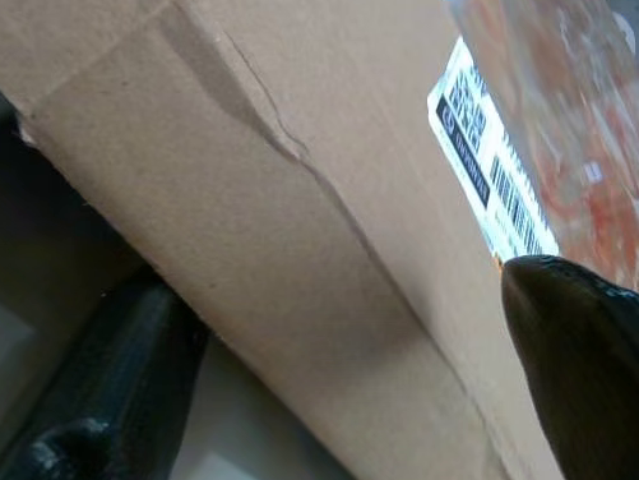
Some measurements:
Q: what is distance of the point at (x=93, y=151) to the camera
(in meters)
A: 0.065 meters
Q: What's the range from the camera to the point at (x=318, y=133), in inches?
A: 3.4 inches
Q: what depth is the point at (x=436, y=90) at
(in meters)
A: 0.148 meters
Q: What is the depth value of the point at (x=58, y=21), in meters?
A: 0.061 meters
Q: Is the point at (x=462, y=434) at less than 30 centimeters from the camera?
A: yes
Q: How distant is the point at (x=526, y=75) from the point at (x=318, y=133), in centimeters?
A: 29.3 centimeters
